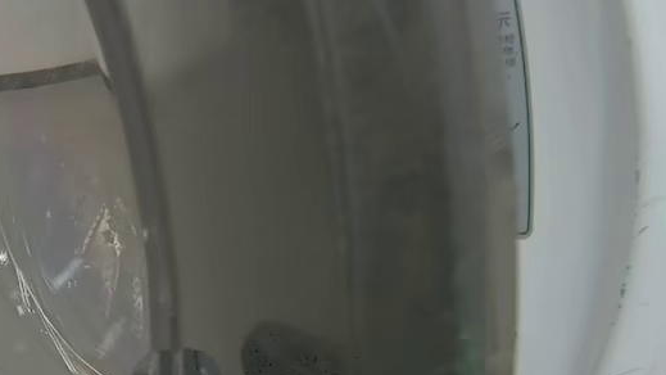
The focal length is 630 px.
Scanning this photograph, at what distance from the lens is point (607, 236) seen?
0.742 ft

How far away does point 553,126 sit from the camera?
0.736ft

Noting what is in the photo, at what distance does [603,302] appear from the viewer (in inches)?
9.03

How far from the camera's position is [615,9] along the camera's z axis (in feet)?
0.706

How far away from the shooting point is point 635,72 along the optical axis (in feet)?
0.709

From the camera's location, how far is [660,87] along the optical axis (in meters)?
0.214
